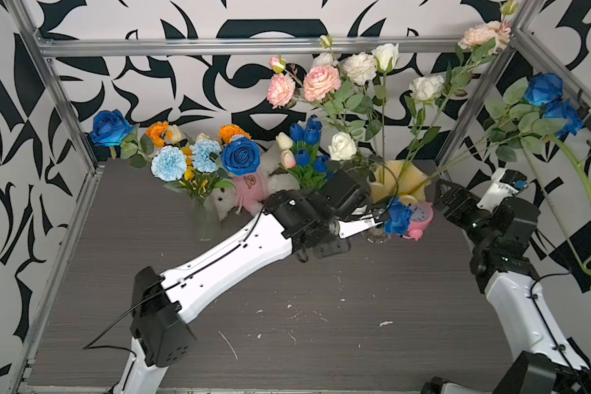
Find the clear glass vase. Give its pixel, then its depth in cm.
(205, 230), 100.4 cm
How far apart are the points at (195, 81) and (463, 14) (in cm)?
70.9
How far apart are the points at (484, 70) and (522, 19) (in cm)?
15.5
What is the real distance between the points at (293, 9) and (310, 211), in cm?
60.8
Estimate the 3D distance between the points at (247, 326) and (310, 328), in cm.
15.1
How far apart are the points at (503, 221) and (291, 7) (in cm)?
66.1
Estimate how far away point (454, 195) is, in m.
0.739
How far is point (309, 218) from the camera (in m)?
0.518
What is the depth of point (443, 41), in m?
0.950
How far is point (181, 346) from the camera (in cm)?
49.9
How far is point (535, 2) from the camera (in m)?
0.865
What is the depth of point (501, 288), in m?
0.567
